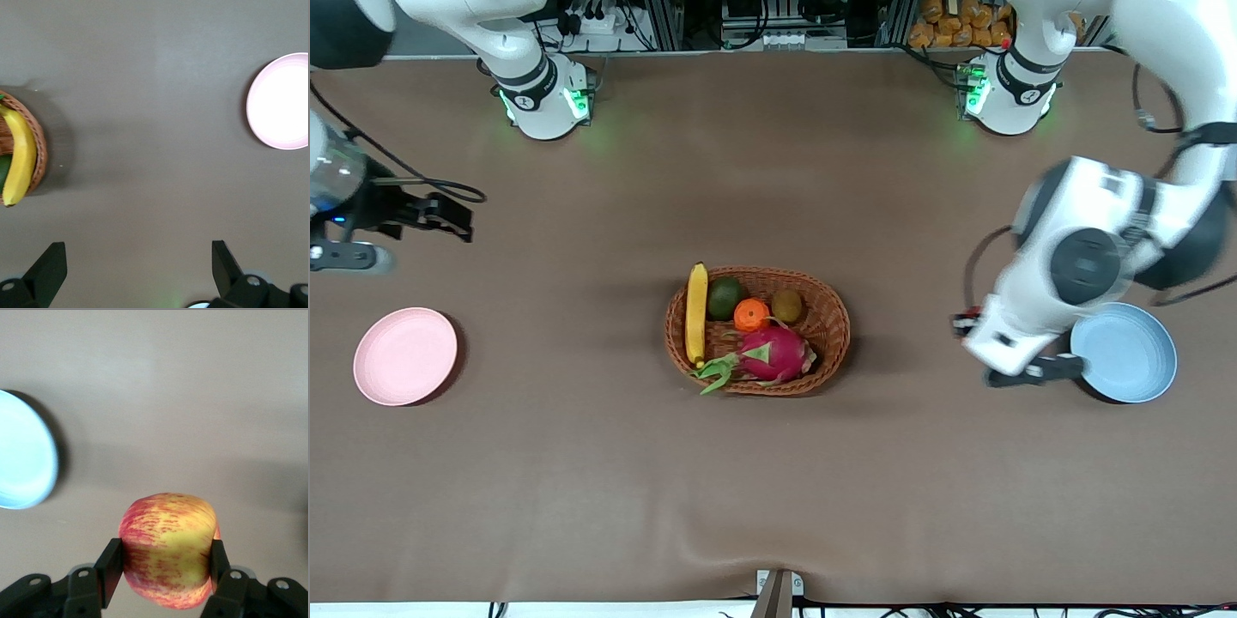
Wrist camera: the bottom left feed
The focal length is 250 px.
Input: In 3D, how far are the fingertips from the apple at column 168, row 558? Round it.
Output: 4 cm.
